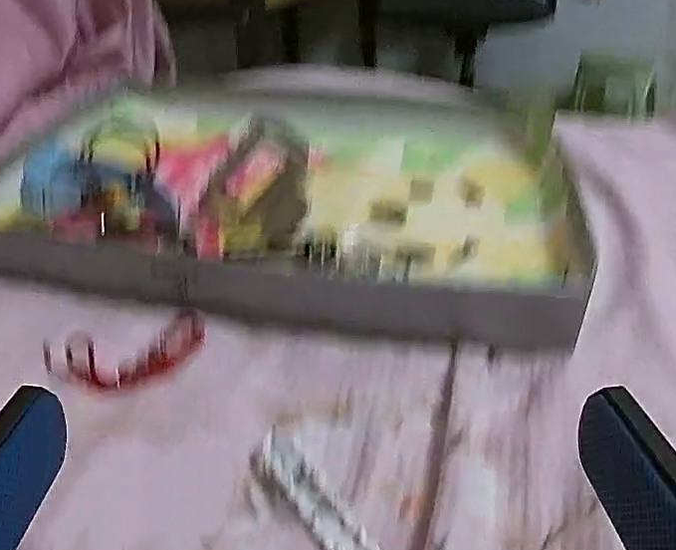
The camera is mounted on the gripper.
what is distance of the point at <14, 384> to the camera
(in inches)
8.5
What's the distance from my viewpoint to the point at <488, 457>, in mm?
197
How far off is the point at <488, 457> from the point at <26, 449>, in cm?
15.2
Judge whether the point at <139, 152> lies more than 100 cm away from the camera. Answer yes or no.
No.
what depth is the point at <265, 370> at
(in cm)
24.4
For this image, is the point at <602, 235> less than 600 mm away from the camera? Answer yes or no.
Yes.
